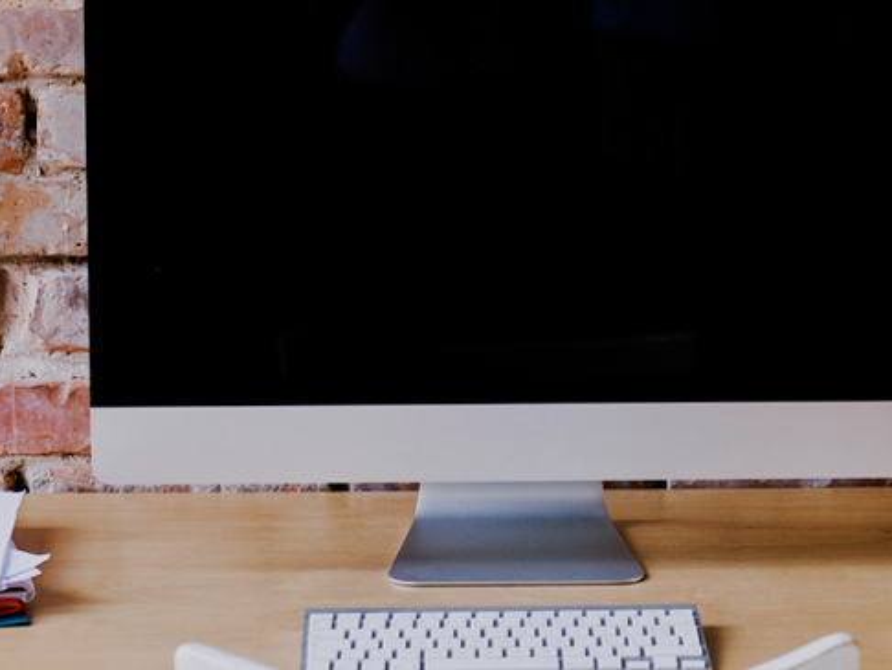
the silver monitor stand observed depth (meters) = 1.27
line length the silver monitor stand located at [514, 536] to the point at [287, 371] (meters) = 0.22
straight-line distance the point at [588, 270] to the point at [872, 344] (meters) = 0.23
